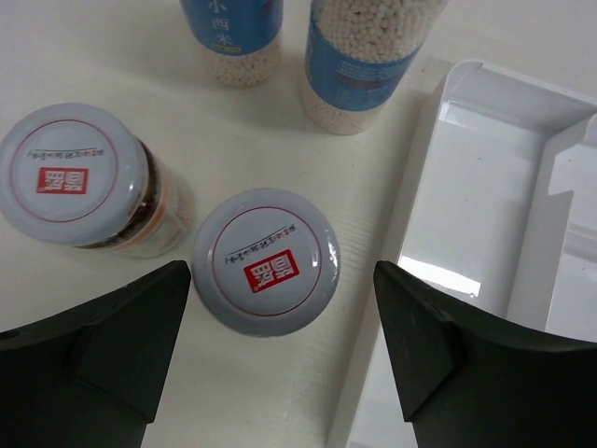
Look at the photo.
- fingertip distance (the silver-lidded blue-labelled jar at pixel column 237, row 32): 13.6 centimeters.
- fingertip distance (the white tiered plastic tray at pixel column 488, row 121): 20.4 centimeters.
